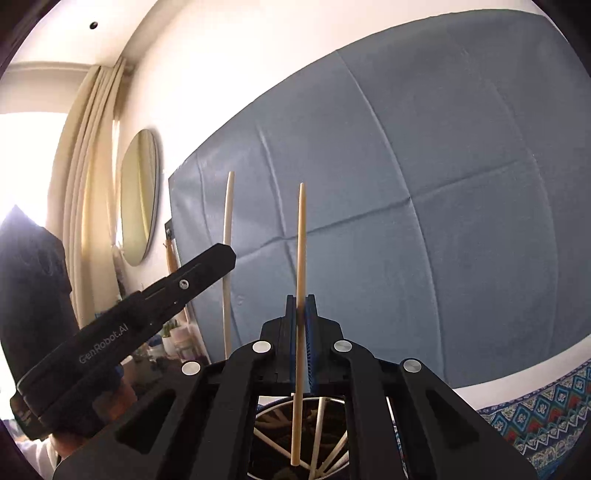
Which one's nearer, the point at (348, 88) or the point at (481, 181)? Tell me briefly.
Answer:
Should be the point at (481, 181).
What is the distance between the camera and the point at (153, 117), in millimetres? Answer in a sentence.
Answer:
The point at (153, 117) sits about 710 millimetres away.
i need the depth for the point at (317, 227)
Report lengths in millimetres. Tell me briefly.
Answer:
About 350 millimetres from the camera.
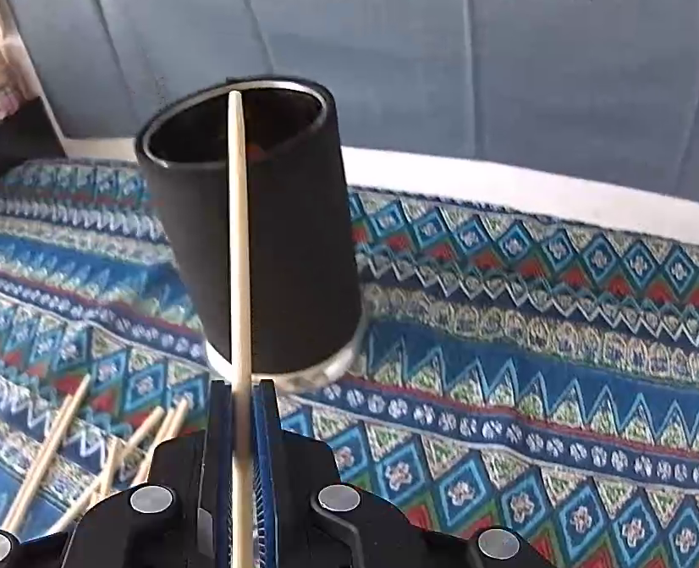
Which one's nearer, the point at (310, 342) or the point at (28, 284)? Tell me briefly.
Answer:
Should be the point at (310, 342).
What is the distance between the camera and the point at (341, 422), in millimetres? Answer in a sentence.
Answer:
The point at (341, 422) sits about 311 millimetres away.
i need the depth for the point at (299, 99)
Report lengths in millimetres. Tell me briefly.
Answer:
About 286 millimetres from the camera.
